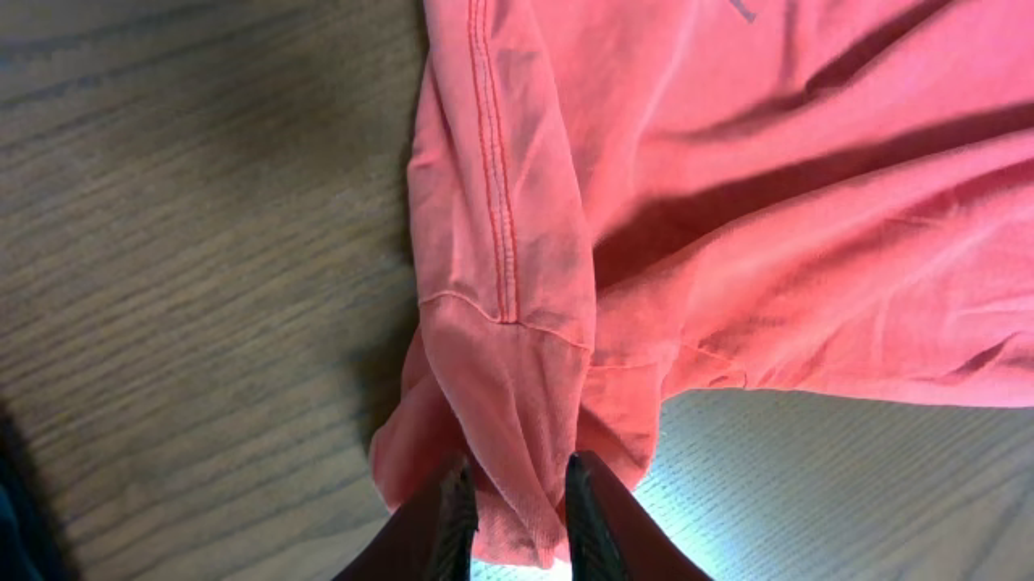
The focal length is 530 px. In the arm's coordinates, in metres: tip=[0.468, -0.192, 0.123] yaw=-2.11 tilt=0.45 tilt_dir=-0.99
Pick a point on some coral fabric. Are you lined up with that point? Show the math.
Coral fabric: at (722, 175)
Going straight down, the gripper lands at: (464, 376)
Error right in the picture ~ 0.118 m
Error up in the picture ~ 0.080 m
Picture right, in the arm's axes = (cos(yaw), sin(yaw)) = (cos(-2.11), sin(-2.11)) = (-0.513, -0.858)
Picture up, in the arm's axes = (-sin(yaw), cos(yaw)) = (0.858, -0.513)
Move = error right * picture right + error up * picture up = 0.118 * (-0.513, -0.858) + 0.080 * (0.858, -0.513) = (0.008, -0.142) m
Target = tip + move = (0.468, -0.192) + (0.008, -0.142) = (0.476, -0.334) m
Distance to move = sqrt(0.008**2 + (-0.142)**2) = 0.142 m
Lined up (within 0.02 m)? 0.142 >= 0.02, so no
